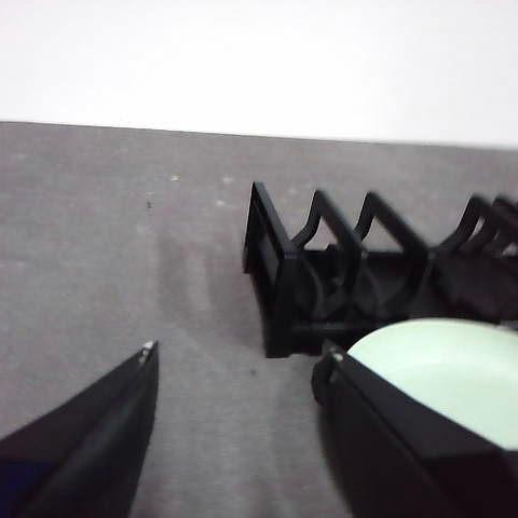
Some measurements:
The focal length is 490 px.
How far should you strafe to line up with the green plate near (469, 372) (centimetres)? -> It comes to 15.3 centimetres right.
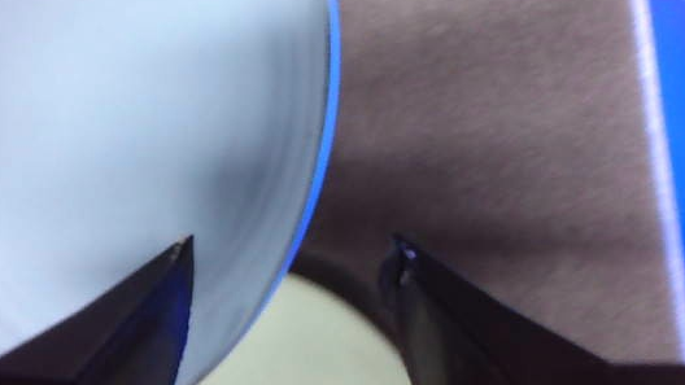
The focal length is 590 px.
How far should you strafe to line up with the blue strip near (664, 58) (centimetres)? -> It comes to 13.3 centimetres right.
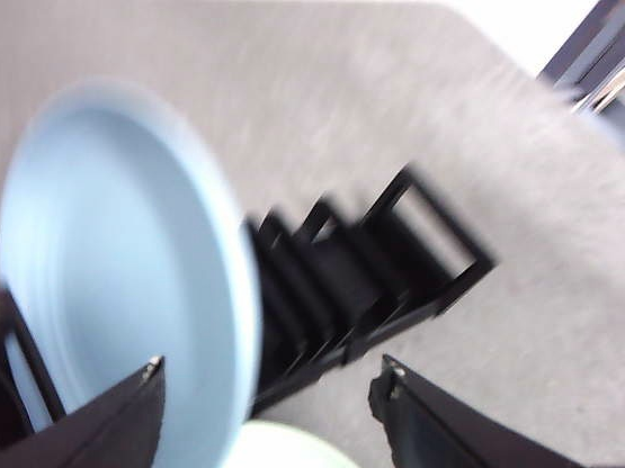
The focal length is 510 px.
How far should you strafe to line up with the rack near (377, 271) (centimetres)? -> It comes to 7.9 centimetres right.
